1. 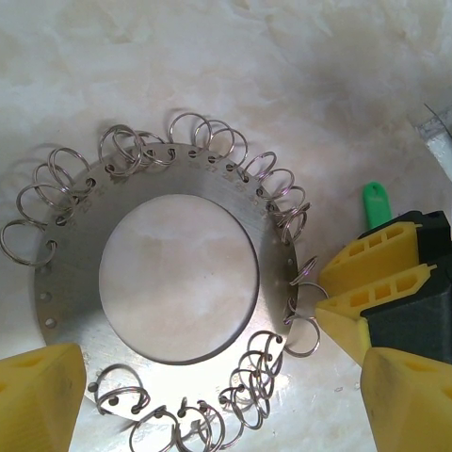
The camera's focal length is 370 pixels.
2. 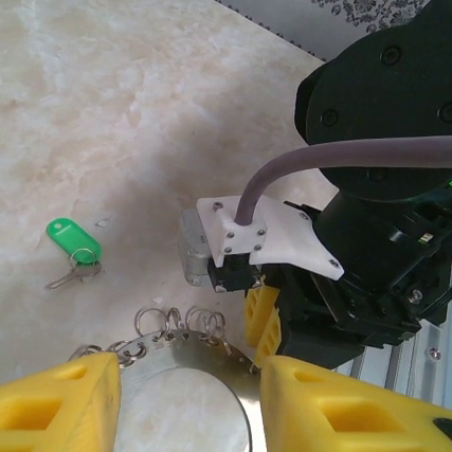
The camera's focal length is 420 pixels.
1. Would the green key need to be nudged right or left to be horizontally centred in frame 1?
Left.
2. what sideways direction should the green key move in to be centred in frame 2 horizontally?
Right.
